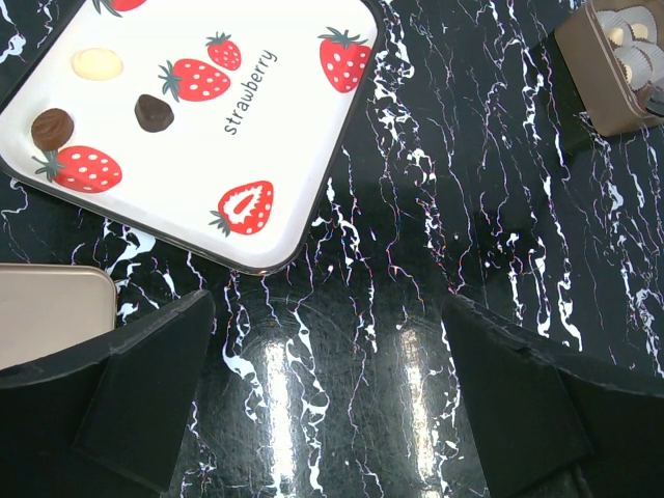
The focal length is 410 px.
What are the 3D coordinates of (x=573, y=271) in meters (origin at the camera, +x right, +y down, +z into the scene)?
(0.299, 0.023, 0.501)

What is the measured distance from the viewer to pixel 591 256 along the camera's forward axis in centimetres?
51.8

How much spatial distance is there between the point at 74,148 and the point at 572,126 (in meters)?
0.605

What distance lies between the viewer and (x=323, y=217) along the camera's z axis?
0.403 m

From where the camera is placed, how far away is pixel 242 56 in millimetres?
409

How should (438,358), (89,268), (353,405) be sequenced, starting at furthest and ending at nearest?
(438,358), (353,405), (89,268)

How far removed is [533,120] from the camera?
1.766 ft

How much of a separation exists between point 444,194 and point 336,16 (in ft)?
0.783

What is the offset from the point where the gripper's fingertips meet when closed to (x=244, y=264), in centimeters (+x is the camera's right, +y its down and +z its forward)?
(-7.5, -1.0, 20.0)

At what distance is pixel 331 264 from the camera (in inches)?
15.53

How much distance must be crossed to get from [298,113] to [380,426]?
0.318m

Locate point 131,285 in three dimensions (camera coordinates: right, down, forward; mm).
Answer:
(-166, 27, 330)

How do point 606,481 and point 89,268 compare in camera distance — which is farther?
point 89,268

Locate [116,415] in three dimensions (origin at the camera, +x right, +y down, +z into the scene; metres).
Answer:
(-0.045, 0.034, 0.084)

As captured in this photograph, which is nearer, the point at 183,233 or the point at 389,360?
the point at 183,233

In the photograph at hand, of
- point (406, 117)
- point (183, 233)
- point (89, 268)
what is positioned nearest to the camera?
point (89, 268)

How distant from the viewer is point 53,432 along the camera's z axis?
6.4 cm

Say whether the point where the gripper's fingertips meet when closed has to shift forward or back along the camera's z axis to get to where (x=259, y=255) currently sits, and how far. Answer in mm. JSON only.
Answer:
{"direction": "forward", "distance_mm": 215}

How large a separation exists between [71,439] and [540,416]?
0.088 m

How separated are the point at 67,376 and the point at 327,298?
12.55 inches

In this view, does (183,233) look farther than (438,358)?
No

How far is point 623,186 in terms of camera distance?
57.2cm

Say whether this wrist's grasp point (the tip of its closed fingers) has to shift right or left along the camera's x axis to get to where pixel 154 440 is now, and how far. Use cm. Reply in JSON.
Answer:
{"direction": "left", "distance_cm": 4.3}

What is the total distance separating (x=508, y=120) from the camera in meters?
0.522

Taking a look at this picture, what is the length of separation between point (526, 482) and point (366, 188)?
360 millimetres

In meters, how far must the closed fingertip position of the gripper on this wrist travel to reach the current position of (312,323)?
0.231

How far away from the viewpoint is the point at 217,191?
368 millimetres
